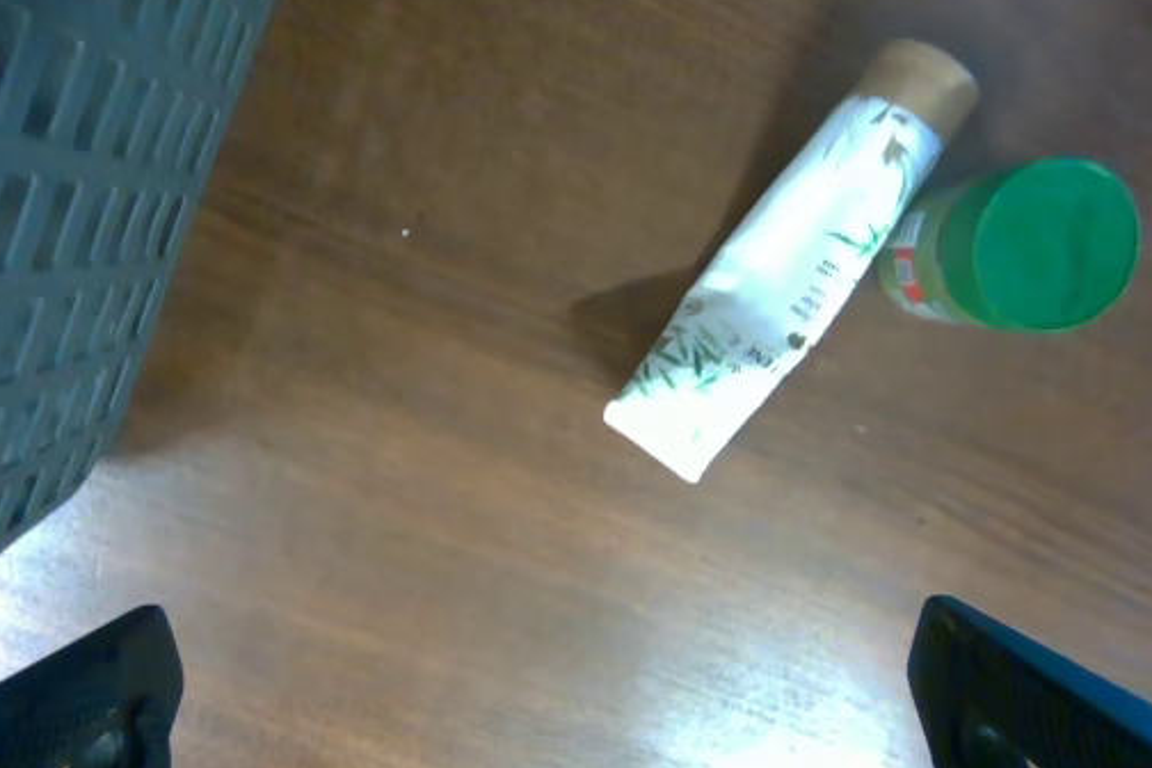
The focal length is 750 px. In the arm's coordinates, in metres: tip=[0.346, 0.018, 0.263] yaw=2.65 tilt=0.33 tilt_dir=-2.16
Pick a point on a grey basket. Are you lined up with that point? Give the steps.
Grey basket: at (28, 85)
Spot straight below the gripper: (528, 379)
Offset right in the picture ≈ -0.122 m
Offset up in the picture ≈ 0.092 m
Picture right, in the arm's axes = (cos(yaw), sin(yaw)) = (cos(2.65), sin(2.65)) = (-0.882, 0.472)
Picture up, in the arm's axes = (-sin(yaw), cos(yaw)) = (-0.472, -0.882)
Move = offset right × picture right + offset up × picture up = -0.122 × (-0.882, 0.472) + 0.092 × (-0.472, -0.882) = (0.064, -0.139) m
Goal = tip + move = (0.346, 0.018) + (0.064, -0.139) = (0.410, -0.121) m
Length of the move = √(0.064² + (-0.139)²) = 0.153 m
Lined up (within 0.02 m)? 0.153 ≥ 0.02, so no
